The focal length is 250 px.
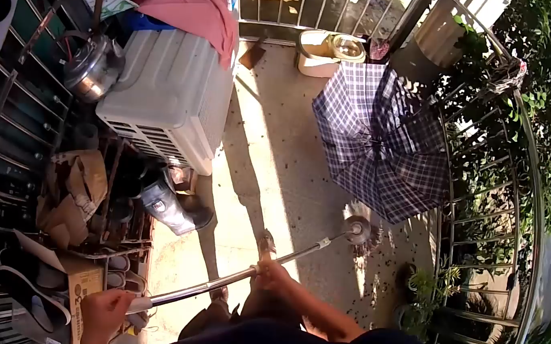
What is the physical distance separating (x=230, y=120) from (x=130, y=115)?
72.8cm

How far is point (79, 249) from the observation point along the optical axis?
64.0 centimetres

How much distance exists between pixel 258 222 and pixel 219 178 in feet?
0.999

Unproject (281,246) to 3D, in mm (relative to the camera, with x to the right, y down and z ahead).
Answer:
(34, 373, 1197)

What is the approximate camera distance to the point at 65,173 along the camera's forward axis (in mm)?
567

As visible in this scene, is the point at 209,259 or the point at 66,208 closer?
the point at 66,208

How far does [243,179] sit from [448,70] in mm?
1439

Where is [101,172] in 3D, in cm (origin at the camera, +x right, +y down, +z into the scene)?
(-57.1, 1.6, 67.1)

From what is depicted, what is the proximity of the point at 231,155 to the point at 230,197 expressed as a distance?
8.87 inches

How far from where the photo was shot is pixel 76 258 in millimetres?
545

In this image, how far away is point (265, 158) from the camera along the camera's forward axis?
1.331m

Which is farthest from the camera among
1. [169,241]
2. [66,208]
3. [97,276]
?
[169,241]

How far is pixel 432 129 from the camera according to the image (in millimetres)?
1377

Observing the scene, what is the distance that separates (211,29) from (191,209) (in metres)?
0.803

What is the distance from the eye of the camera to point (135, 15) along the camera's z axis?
2.240 feet

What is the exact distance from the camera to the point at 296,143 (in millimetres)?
1366

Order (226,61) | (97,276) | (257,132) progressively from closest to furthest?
(97,276) → (226,61) → (257,132)

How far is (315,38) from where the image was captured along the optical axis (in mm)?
1387

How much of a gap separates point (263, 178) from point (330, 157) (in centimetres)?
36.6

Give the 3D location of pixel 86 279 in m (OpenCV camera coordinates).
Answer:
(-0.549, 0.344, 0.528)

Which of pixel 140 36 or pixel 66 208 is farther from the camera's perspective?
pixel 140 36

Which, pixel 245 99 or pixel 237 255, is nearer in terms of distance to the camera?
pixel 237 255

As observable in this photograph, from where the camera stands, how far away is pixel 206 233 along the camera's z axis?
1163 mm
